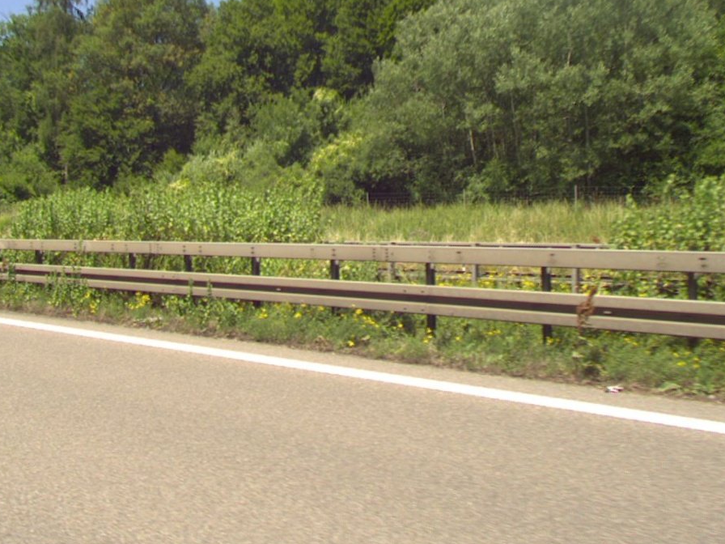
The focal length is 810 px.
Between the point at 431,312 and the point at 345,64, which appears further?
the point at 345,64

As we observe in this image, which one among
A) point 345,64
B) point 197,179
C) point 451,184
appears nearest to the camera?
point 451,184

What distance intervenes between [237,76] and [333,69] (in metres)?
9.01

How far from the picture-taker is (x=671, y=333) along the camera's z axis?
7624mm

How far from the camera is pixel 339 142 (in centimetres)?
4754

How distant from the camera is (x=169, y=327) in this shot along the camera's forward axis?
419 inches

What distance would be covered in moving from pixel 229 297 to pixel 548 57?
101 feet

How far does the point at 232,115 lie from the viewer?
7353 centimetres

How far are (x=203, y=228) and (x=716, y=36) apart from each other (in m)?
33.1

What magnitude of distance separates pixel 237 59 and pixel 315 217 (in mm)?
67361

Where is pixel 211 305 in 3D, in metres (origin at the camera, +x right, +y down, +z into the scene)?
(-1.95, 0.42, 10.32)

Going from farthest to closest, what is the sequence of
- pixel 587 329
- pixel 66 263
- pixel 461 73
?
pixel 461 73
pixel 66 263
pixel 587 329

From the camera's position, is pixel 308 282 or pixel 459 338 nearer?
pixel 459 338

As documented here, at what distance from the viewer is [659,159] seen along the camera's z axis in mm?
36101

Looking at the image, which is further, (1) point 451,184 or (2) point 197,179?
(2) point 197,179

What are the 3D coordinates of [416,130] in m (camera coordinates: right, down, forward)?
(2.86, -7.55, 44.88)

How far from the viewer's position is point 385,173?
137 ft

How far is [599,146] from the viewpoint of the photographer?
116 ft

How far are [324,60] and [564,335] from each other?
236 feet

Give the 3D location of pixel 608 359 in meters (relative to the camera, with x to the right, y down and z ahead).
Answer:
(2.16, 0.75, 7.68)

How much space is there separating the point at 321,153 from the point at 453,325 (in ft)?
135

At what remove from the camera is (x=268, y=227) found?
12897mm

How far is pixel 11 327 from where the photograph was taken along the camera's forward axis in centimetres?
1105
